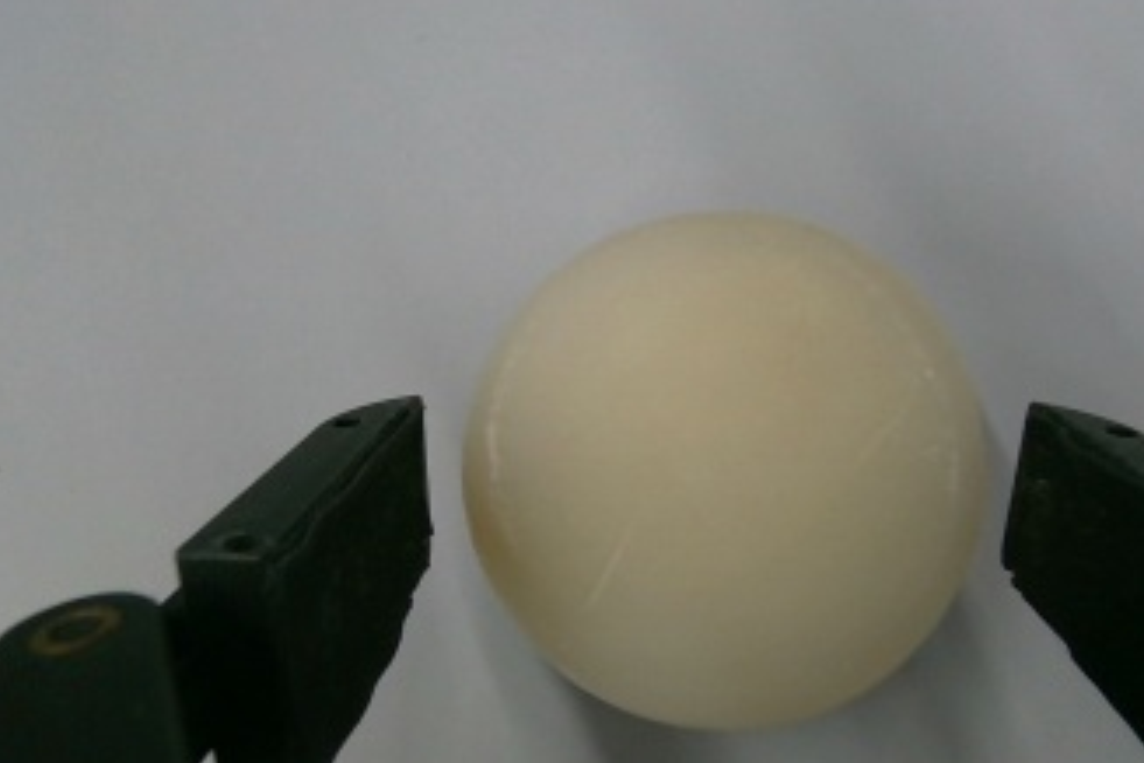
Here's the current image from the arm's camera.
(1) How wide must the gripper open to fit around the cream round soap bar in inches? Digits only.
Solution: 2.6
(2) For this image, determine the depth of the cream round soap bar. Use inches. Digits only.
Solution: 3.7
